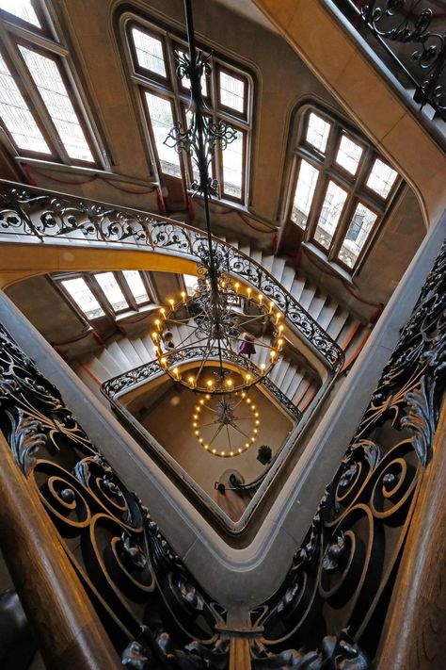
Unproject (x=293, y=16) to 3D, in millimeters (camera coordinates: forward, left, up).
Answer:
(2971, -677, 3069)

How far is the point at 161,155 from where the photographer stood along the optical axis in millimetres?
7559

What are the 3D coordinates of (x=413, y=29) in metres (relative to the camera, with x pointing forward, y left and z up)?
(4.19, -2.59, 4.15)

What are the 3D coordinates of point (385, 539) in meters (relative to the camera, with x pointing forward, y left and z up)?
(1.01, -0.53, -0.67)

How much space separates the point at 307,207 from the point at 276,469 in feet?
20.1

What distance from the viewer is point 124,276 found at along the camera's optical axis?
8.60m

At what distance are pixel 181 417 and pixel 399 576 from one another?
9.00m

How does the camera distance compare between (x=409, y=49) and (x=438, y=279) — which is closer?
(x=438, y=279)

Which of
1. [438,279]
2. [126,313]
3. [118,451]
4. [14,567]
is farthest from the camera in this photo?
[126,313]

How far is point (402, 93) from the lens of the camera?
2.83 metres

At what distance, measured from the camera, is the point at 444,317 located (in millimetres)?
1420

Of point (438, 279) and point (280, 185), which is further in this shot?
point (280, 185)

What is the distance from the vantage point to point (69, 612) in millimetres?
707

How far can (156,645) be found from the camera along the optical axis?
90cm

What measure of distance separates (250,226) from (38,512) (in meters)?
8.40

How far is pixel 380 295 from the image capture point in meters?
7.02

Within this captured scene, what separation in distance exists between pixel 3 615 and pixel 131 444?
153 cm

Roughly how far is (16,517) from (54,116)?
25.2ft

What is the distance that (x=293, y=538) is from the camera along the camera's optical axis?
73.0 inches

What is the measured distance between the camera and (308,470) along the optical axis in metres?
2.13

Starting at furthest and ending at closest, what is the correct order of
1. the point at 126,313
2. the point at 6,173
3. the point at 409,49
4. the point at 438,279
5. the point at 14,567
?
the point at 126,313
the point at 6,173
the point at 409,49
the point at 438,279
the point at 14,567

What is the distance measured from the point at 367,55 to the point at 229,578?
13.9 feet

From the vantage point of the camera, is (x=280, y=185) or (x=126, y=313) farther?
(x=126, y=313)
